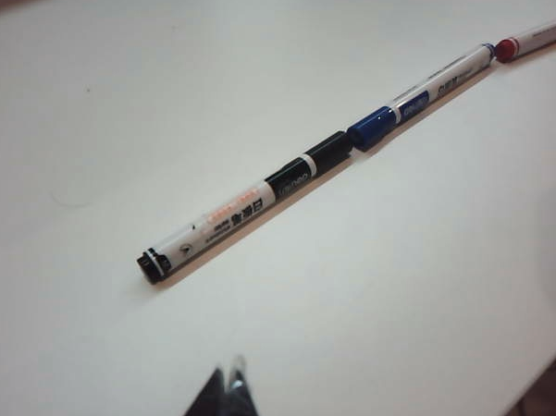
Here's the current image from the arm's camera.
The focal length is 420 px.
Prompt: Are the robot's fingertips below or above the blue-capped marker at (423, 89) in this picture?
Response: below

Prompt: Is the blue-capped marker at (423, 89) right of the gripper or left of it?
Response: right

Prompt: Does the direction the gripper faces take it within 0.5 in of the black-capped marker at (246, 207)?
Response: nope

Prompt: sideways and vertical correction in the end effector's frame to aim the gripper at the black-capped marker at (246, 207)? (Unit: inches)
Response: left 0.1 in and down 1.0 in

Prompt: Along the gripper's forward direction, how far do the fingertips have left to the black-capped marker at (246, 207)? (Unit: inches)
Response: 5.3 in

